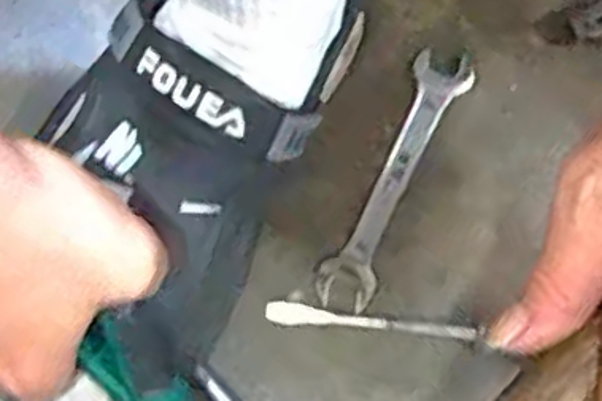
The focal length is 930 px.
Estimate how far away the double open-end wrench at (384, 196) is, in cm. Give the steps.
Opposite edges: (457, 53), (335, 308)
Physical size parallel to the image plane ≈ 14.1 cm
Size in pixels = √((457 − 335)² + (308 − 53)²) = 283 px
Depth = focal length × physical size / size in pixels = 930 × 14.1 / 283 = 46.3 cm
